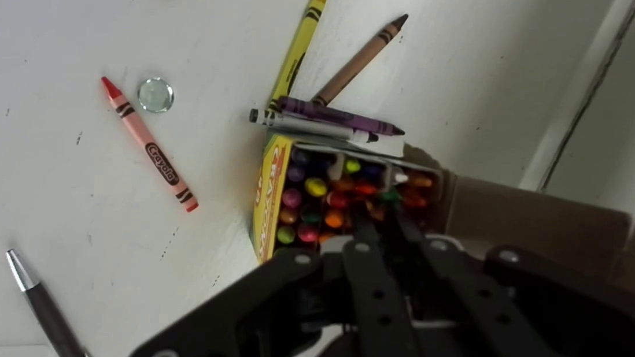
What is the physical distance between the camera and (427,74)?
0.943 ft

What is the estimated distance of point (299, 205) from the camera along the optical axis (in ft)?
0.618

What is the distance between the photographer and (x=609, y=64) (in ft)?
1.066

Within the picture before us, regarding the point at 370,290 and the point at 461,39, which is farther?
the point at 461,39

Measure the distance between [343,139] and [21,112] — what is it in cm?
18.6

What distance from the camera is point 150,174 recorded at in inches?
9.92

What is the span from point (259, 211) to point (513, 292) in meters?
0.152

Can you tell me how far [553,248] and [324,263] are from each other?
7.7 cm

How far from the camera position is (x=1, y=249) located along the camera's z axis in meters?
0.238

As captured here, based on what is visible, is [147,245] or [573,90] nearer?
[147,245]

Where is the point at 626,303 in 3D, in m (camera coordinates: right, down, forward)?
(0.073, 0.030, 0.104)

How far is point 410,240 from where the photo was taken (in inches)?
5.16

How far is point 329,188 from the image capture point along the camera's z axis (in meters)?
0.182

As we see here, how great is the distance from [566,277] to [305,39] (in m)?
0.193

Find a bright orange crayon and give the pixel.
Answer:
(334, 217)

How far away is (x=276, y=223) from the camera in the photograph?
19.6cm

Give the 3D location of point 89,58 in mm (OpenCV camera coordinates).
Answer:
(-127, -67, 231)

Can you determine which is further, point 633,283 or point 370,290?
point 633,283
